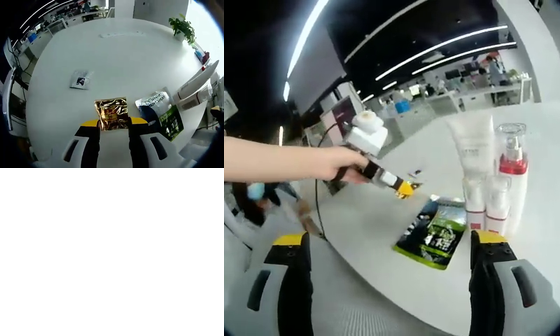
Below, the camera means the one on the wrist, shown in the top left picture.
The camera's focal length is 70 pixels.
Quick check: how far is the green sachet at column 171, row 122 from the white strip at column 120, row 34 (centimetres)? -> Straight line: 44.5cm.
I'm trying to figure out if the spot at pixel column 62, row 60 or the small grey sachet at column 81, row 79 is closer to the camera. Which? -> The small grey sachet at column 81, row 79 is nearer.
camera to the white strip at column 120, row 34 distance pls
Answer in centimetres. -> It's 34.2cm away.
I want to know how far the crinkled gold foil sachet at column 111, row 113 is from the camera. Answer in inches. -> The crinkled gold foil sachet at column 111, row 113 sits about 5.0in away.
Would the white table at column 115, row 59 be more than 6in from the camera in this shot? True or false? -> true
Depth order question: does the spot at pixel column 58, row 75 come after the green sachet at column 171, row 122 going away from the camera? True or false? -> true
